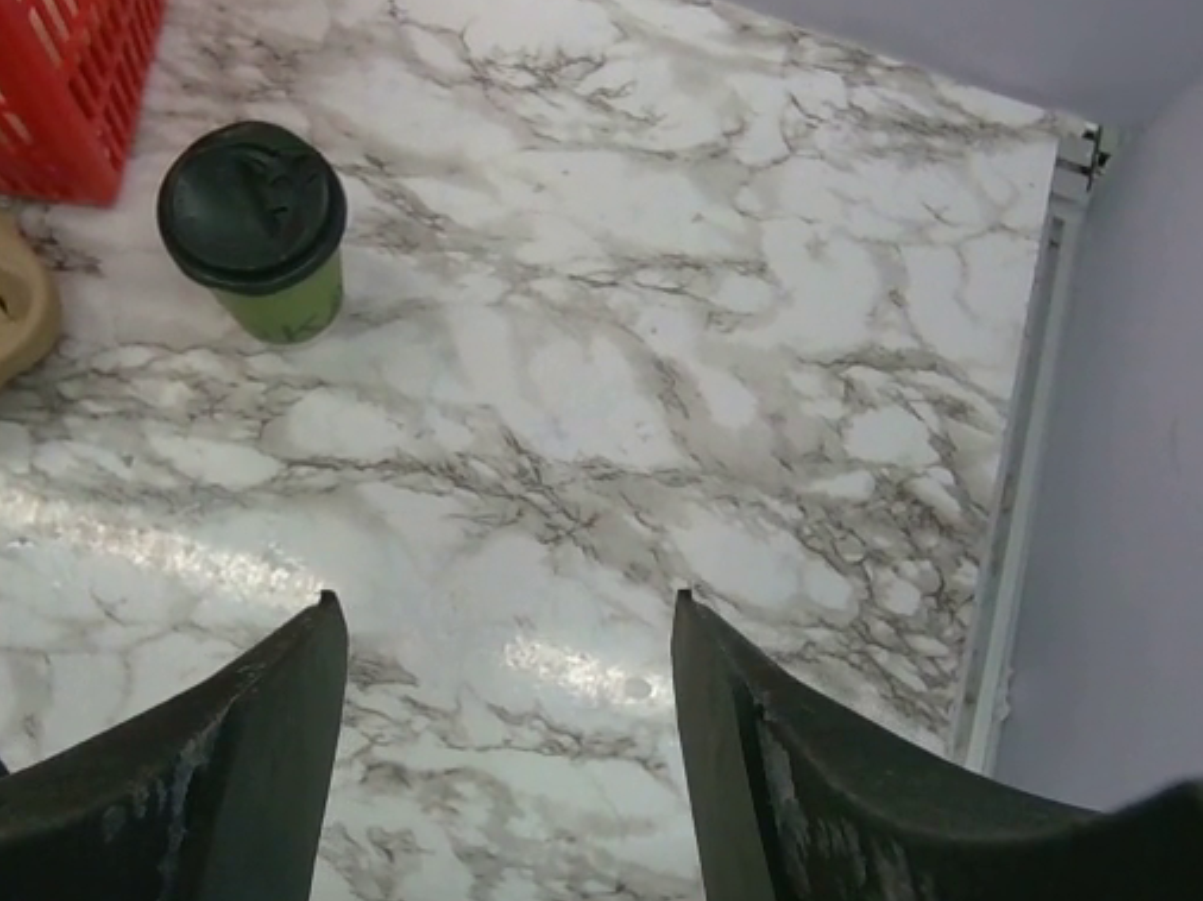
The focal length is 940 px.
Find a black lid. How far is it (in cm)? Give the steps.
Pixel: (250, 198)
Endpoints: (187, 275), (313, 149)
Apparent size = √((313 − 187)² + (275 − 149)²) = 178 px
True size ≈ 8.6 cm
Distance from the camera = focal length × true size / apparent size = 940 × 8.6 / 178 = 45.4 cm
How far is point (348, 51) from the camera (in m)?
0.61
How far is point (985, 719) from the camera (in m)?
0.55
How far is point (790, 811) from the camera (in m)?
0.08
